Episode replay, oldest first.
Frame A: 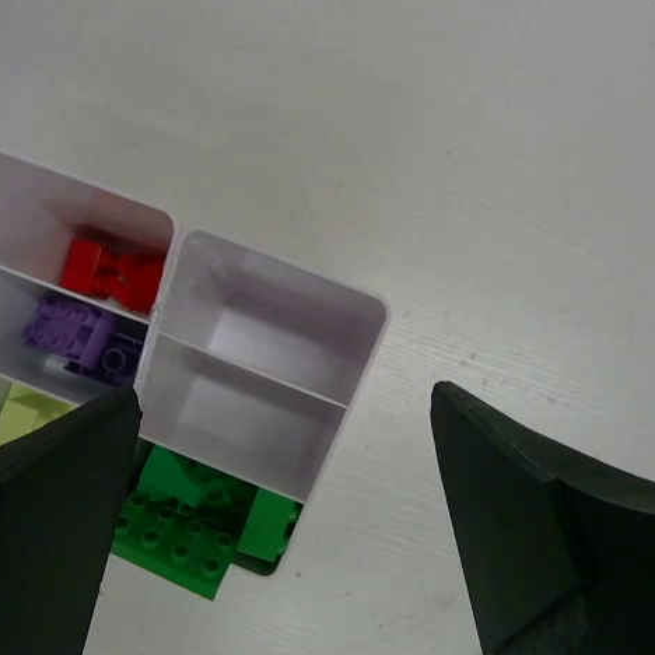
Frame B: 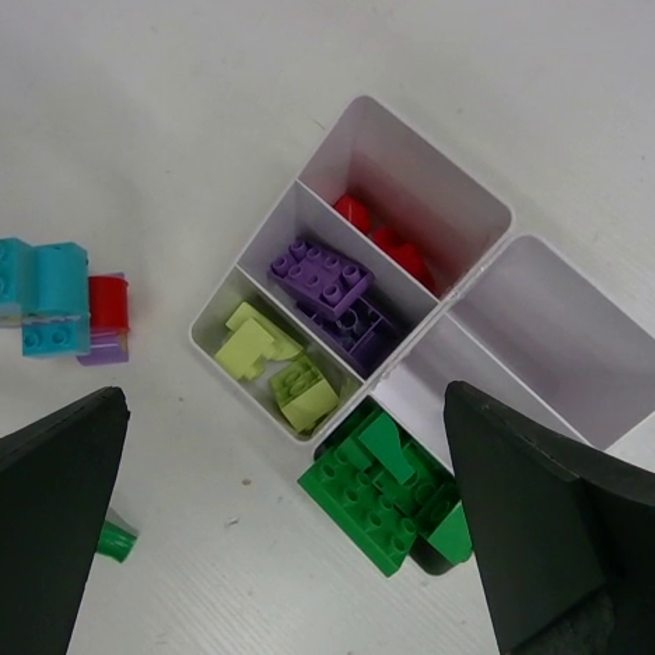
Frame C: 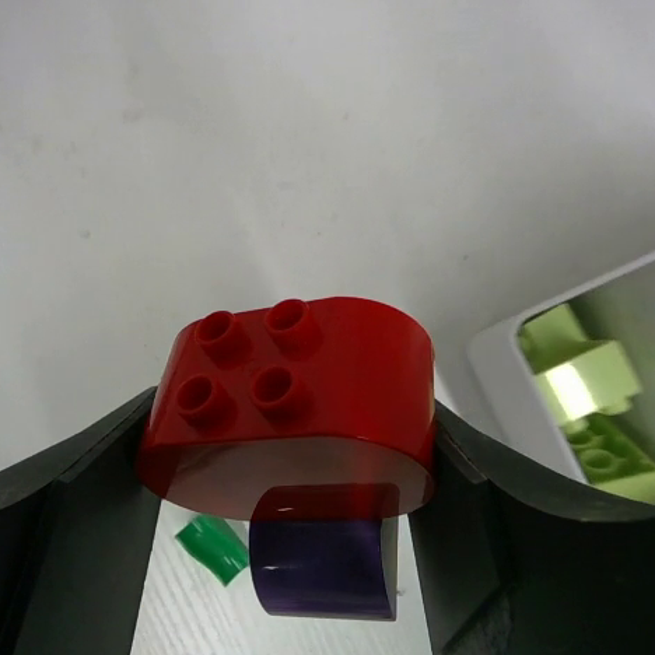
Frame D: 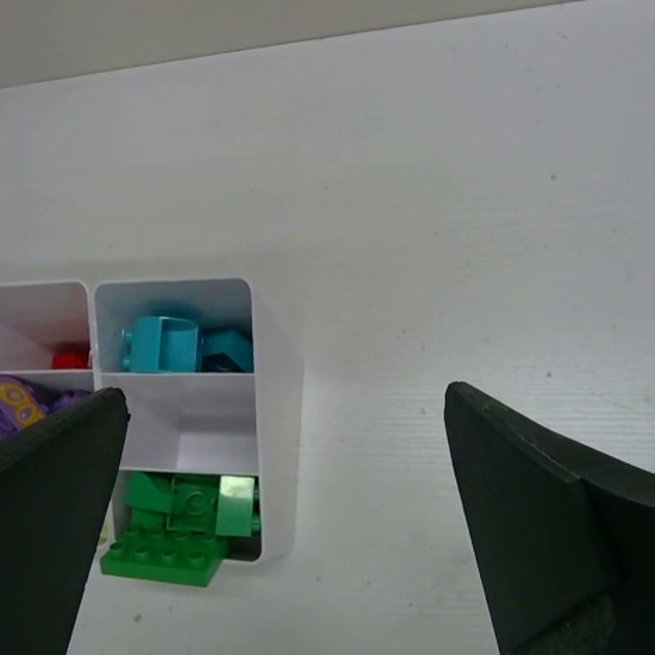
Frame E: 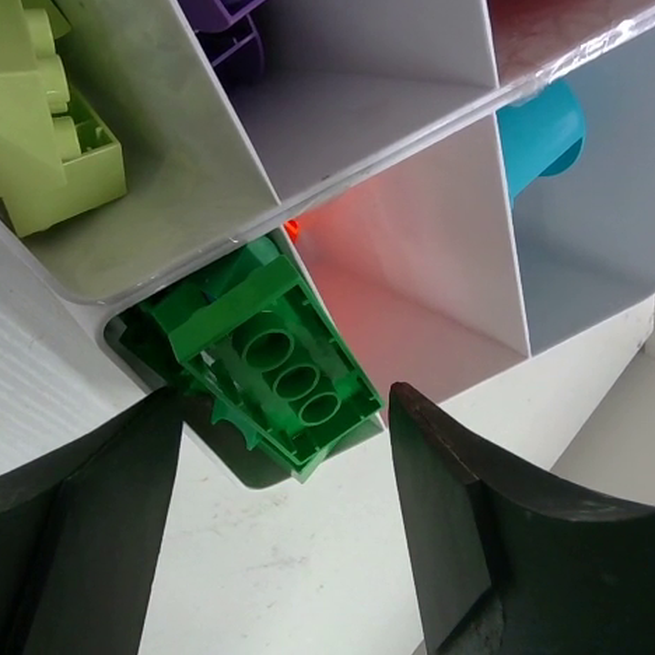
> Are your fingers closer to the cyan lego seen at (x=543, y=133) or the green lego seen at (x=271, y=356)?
The green lego
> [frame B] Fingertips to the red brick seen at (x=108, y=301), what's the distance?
21.7 cm
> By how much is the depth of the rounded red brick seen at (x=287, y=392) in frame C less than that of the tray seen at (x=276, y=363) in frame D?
23.8 cm
